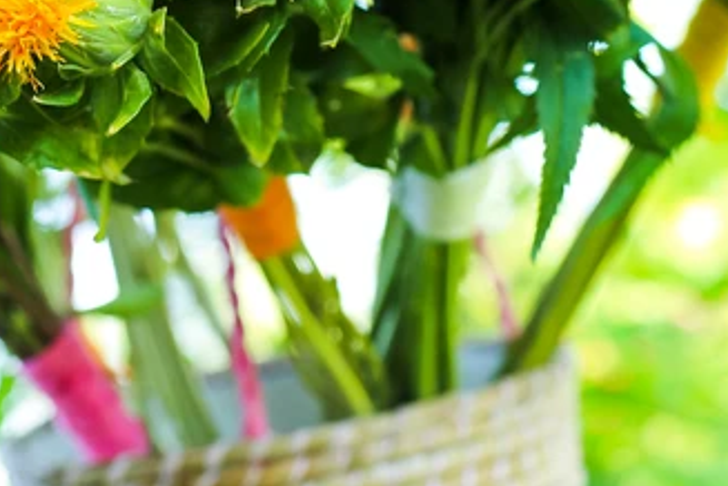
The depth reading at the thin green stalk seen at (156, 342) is 0.813 metres.
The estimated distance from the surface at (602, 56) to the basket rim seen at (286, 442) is 0.160 metres.
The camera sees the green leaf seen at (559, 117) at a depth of 0.635 metres.
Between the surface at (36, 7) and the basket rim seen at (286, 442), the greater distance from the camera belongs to the basket rim seen at (286, 442).
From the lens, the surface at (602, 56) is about 0.662 metres away.
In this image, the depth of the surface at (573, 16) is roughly 0.654 metres.
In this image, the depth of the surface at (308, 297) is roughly 0.749 metres.
